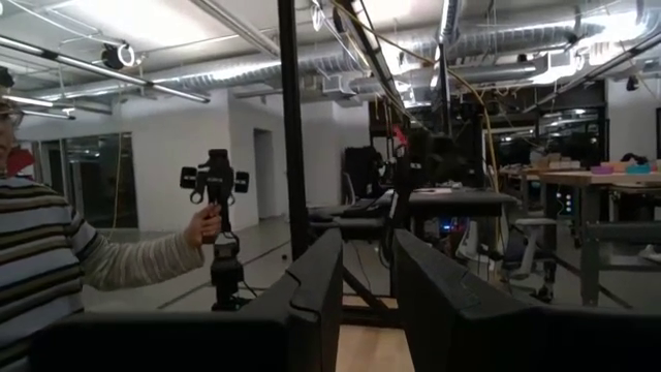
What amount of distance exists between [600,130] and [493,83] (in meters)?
1.78

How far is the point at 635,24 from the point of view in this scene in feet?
12.94

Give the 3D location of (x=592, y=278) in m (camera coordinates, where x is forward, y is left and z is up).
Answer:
(2.074, -1.622, -0.568)

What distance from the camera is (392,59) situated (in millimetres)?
4983

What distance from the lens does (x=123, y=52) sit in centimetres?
459.3

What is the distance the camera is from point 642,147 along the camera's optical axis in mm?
4643

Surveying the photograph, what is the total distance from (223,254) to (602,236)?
2215 millimetres

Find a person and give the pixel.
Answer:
(63, 269)

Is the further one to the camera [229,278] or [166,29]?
[166,29]

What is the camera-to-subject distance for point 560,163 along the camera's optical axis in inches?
146.97

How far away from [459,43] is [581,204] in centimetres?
308.5

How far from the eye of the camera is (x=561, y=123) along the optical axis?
5.39 m

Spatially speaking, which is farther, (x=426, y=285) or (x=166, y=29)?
(x=166, y=29)

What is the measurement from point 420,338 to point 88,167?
24.630 feet

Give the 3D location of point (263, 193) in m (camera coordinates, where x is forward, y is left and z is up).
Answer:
(6.511, 1.349, -0.115)

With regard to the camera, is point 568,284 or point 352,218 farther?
point 568,284

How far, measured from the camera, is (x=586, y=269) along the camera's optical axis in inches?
82.16

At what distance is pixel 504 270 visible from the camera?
2.30 meters
